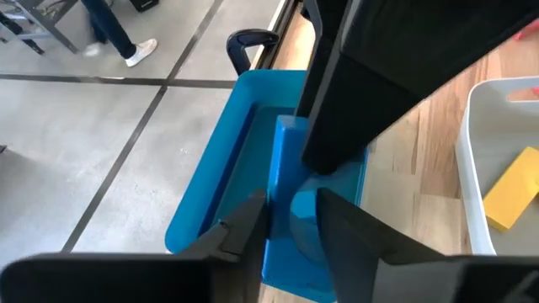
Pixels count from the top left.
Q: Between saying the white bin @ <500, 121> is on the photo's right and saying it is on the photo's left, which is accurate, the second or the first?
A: the first
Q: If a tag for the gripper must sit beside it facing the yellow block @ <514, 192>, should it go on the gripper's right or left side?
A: right
